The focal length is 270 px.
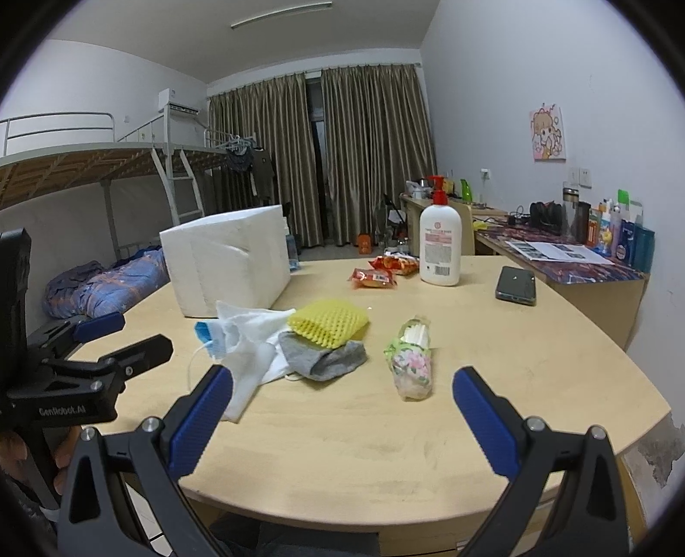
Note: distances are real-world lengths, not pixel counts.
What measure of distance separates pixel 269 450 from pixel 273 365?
0.361ft

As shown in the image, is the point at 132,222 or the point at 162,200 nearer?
the point at 132,222

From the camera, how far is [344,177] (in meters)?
3.540

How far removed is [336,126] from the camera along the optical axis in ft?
10.842

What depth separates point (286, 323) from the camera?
0.294 m

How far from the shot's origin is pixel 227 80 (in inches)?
123.53

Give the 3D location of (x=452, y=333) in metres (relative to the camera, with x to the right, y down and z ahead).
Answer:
(0.145, 0.071, 0.322)

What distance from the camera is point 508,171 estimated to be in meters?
1.449

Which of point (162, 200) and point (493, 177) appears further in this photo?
point (162, 200)

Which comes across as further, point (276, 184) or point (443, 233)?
point (276, 184)

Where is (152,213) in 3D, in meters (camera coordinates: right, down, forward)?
(-2.237, -0.798, 2.490)

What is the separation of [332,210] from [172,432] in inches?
149.99

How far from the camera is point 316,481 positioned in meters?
0.153

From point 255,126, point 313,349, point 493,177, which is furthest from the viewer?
point 255,126

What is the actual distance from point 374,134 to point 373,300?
11.600 feet

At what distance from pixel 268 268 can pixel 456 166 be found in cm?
275.5

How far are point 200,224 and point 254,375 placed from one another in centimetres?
24.5

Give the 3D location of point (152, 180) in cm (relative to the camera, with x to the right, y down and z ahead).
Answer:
(-227.6, -121.4, 243.0)

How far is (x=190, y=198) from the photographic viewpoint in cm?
320.3

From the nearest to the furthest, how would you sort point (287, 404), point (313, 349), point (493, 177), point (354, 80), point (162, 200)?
point (287, 404) → point (313, 349) → point (493, 177) → point (162, 200) → point (354, 80)

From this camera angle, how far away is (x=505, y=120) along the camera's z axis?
1.314 m

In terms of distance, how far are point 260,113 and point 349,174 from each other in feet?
5.539

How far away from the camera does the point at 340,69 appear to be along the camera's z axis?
9.780 feet
